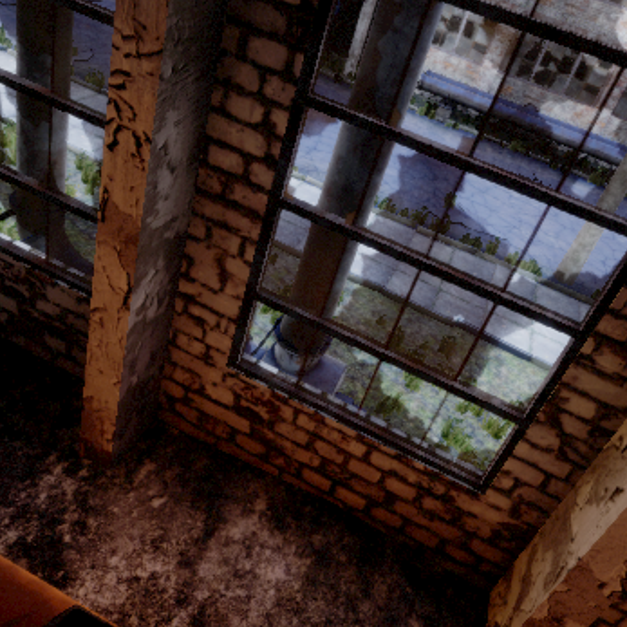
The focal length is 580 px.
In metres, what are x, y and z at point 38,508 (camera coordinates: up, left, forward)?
(-1.86, 2.69, 6.21)

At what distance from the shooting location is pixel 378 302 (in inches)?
431

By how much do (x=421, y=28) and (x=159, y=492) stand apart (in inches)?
209

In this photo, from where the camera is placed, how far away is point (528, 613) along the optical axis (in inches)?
212

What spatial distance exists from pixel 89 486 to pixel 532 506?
4.45 m

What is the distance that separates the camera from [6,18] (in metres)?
17.2

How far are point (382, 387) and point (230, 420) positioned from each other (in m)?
3.24

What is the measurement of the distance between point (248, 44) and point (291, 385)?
344 cm

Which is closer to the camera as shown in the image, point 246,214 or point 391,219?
point 246,214

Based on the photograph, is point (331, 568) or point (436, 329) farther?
point (436, 329)

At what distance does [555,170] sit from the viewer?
1961cm

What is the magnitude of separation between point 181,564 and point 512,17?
18.4 feet

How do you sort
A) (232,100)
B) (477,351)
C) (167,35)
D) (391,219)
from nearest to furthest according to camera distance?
(167,35) < (232,100) < (477,351) < (391,219)

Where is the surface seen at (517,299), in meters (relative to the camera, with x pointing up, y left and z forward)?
(0.14, -1.70, 4.73)

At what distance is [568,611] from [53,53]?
7.56 meters

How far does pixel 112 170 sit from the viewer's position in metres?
4.47

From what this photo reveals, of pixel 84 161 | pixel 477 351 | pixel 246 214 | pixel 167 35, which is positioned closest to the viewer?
pixel 167 35

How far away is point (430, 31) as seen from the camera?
15.8 ft

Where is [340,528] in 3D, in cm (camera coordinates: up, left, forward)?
(-225, -31, 663)

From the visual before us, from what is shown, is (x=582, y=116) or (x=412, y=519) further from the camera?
(x=582, y=116)

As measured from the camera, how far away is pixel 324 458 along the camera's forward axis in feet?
21.3

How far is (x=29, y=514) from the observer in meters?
6.15

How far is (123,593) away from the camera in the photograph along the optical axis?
18.9 feet
